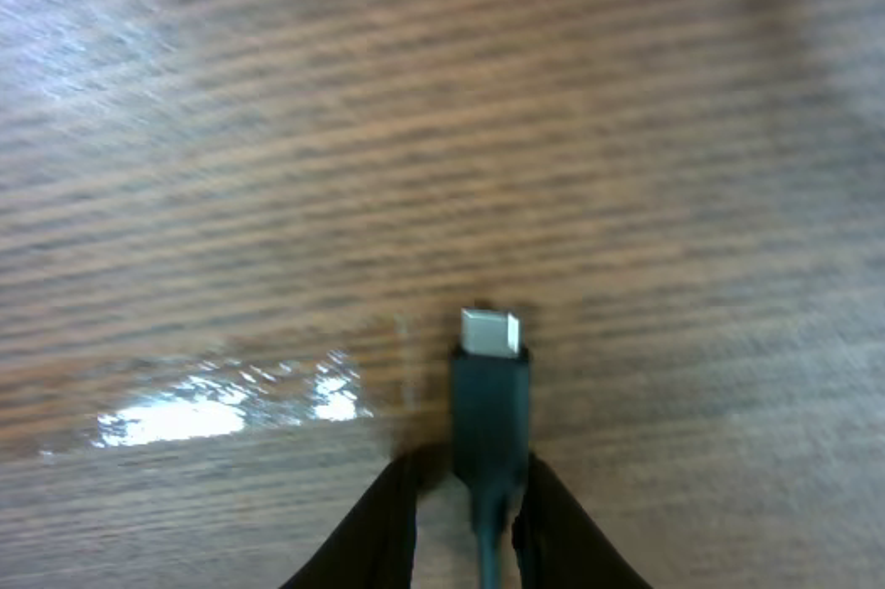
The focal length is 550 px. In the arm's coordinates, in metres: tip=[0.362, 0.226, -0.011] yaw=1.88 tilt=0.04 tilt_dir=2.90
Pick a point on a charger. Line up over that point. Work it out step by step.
Charger: at (488, 406)
Going straight down, the gripper lands at: (467, 485)
Offset right in the image ≈ 0.004 m
Offset up in the image ≈ 0.018 m
Image right, in the arm's axes = (cos(yaw), sin(yaw)) = (cos(1.88), sin(1.88)) = (-0.304, 0.953)
Image up, in the arm's axes = (-sin(yaw), cos(yaw)) = (-0.953, -0.304)
Move = offset right * image right + offset up * image up = 0.004 * (-0.304, 0.953) + 0.018 * (-0.953, -0.304) = (-0.018, -0.002) m
Target = tip + move = (0.362, 0.226) + (-0.018, -0.002) = (0.344, 0.224) m
Distance to move = sqrt((-0.018)^2 + (-0.002)^2) = 0.018 m
Lined up before moving (within 0.02 m)? 0.018 < 0.02, so yes
